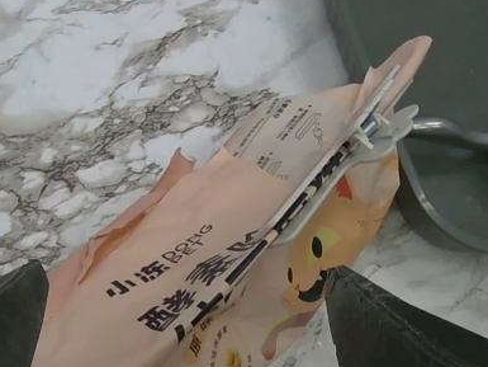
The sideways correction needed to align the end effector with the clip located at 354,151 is 77 millimeters to the right.
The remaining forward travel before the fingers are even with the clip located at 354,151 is 91 millimeters.
